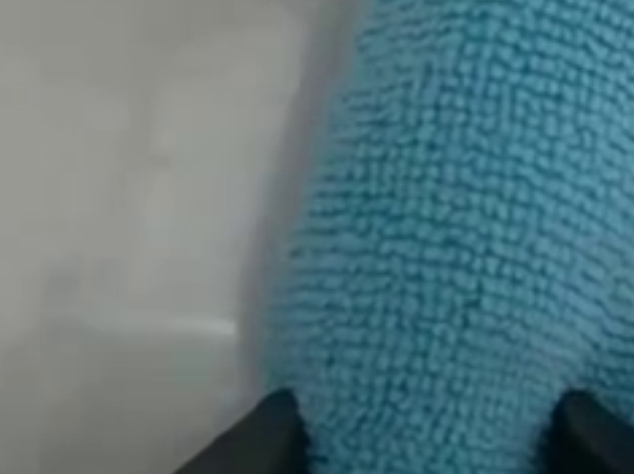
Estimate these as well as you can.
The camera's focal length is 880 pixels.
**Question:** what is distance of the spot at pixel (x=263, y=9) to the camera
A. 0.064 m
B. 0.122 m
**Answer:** B.

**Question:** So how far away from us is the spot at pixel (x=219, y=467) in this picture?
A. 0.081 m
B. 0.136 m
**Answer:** A.

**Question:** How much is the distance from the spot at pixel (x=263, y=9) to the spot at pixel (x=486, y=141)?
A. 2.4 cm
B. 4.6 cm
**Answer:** B.

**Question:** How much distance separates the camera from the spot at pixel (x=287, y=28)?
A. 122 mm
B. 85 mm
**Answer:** A.

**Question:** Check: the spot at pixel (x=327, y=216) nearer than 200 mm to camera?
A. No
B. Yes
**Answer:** B.

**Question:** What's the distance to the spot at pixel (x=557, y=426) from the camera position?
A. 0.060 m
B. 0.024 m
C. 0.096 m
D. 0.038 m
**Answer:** C.

